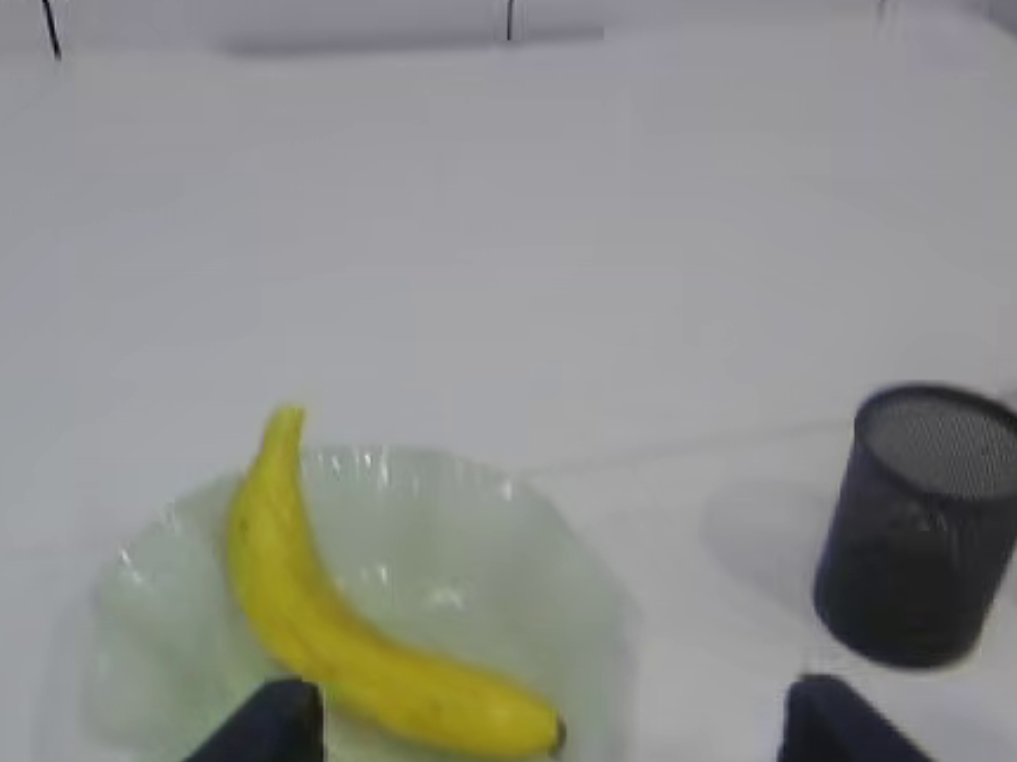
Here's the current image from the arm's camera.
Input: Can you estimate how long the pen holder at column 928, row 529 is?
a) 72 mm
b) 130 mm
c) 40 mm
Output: b) 130 mm
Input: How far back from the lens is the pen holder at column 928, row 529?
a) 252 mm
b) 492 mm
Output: b) 492 mm
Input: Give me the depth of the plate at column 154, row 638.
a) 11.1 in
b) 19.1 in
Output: b) 19.1 in
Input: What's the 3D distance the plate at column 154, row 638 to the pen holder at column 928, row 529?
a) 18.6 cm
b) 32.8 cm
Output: b) 32.8 cm
